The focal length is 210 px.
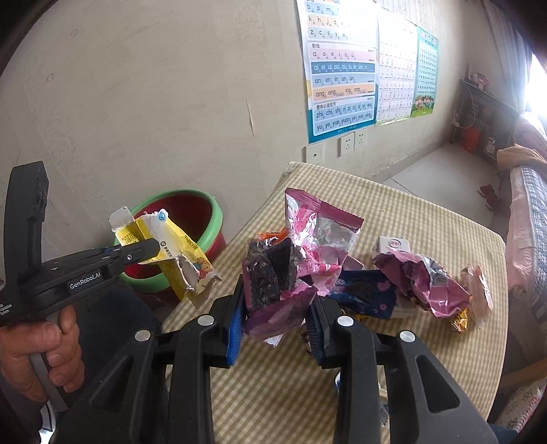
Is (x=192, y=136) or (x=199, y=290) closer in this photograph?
(x=199, y=290)

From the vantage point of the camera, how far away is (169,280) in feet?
0.61

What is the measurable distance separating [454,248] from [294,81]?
0.58m

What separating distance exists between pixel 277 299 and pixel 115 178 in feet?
1.74

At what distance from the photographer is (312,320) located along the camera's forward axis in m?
0.08

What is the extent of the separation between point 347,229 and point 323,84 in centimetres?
60.1

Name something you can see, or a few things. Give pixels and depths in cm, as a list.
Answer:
- checked-cloth table [427, 222]: 32.7 cm
- cream wall [154, 102]: 35.3 cm

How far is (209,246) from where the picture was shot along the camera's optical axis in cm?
32.1

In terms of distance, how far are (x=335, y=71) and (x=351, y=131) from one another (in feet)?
0.89

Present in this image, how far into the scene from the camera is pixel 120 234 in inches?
6.19

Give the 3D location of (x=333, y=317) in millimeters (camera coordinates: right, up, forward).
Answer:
(26, -37, 82)

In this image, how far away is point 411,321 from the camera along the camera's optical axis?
0.729 ft

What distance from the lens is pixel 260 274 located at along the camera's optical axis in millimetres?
97

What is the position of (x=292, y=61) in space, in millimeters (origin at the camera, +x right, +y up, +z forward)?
(51, 471, 445)

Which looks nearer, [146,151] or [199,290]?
[199,290]

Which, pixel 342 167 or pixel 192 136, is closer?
pixel 192 136

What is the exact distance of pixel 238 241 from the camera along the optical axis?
35.4 centimetres

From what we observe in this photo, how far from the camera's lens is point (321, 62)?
479 millimetres
